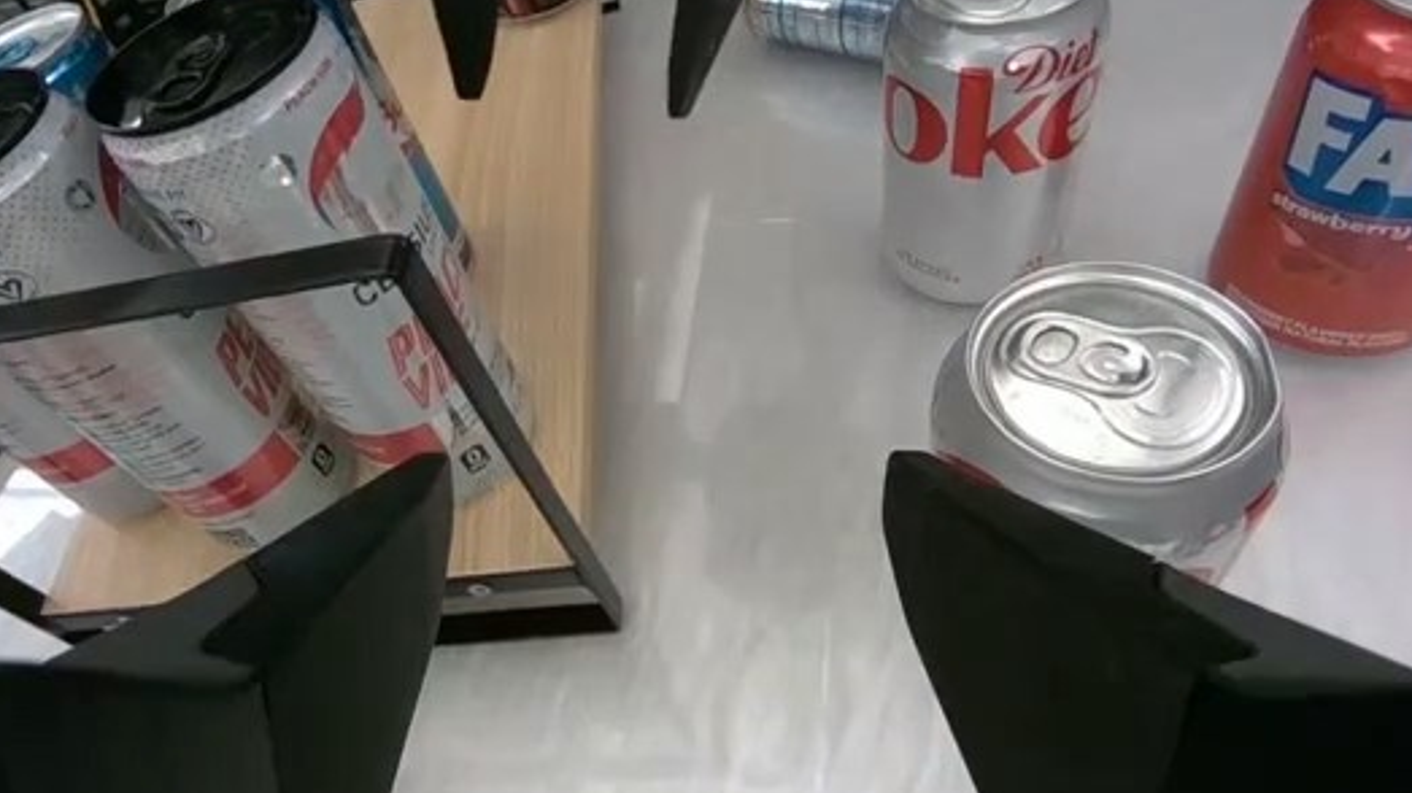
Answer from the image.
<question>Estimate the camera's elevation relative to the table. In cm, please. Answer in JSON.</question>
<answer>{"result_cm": 27.7}</answer>
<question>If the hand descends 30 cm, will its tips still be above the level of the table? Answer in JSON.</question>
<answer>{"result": false}</answer>
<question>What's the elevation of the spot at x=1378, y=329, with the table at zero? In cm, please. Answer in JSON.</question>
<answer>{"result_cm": 2.1}</answer>
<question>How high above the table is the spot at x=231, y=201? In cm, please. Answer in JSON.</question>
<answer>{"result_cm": 17.9}</answer>
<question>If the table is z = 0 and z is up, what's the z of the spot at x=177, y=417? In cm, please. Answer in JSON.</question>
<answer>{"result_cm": 11.8}</answer>
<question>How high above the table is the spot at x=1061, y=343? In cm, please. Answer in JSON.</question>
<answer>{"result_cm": 12.2}</answer>
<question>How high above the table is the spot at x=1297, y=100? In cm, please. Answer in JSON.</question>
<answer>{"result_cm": 9.1}</answer>
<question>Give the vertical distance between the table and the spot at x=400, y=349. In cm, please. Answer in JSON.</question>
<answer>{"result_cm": 12.1}</answer>
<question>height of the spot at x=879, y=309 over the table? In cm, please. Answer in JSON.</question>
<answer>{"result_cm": 0.0}</answer>
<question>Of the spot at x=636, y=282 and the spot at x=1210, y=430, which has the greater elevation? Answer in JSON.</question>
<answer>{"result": "spot at x=1210, y=430"}</answer>
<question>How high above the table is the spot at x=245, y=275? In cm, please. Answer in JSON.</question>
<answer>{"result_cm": 18.1}</answer>
